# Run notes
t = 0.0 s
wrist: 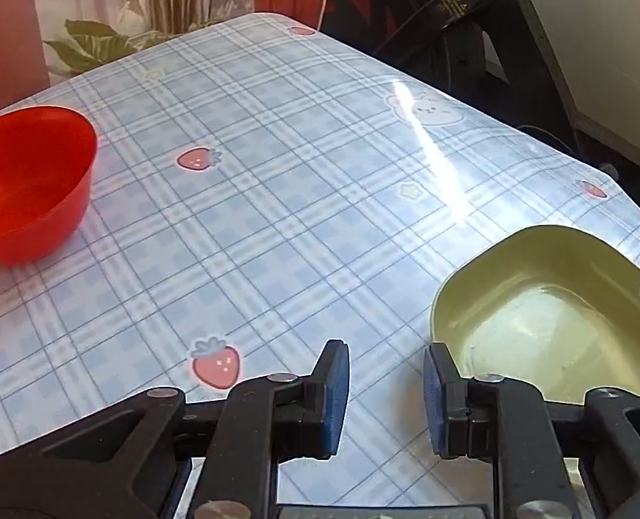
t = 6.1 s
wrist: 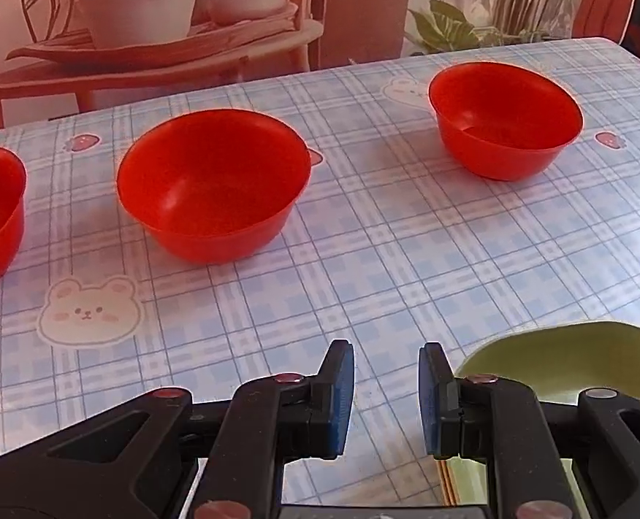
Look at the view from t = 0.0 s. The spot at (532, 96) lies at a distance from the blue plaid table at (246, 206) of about 46 cm.
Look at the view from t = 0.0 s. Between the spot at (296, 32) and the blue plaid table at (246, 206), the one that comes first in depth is the blue plaid table at (246, 206).
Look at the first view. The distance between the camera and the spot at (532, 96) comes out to 63 cm.
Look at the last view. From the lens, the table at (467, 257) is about 32 cm away.
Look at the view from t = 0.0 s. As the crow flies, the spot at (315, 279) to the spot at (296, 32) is 29 cm.
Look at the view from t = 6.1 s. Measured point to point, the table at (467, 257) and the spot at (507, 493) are 27 cm apart.
